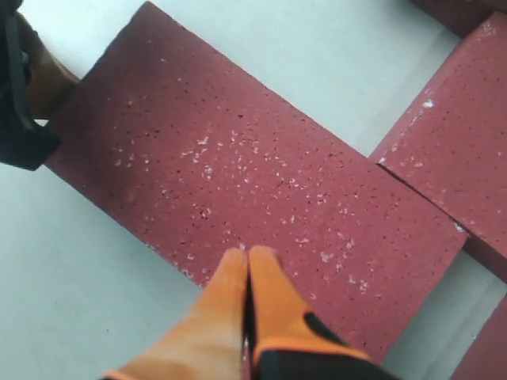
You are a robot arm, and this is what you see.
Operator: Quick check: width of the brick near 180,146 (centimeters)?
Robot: The brick near 180,146 measures 11.4 cm across.
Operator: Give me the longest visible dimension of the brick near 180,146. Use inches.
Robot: Based on the photo, the length of the brick near 180,146 is estimated at 9.2 in.
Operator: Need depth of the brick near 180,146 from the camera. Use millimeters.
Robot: The distance from the camera to the brick near 180,146 is 230 mm.
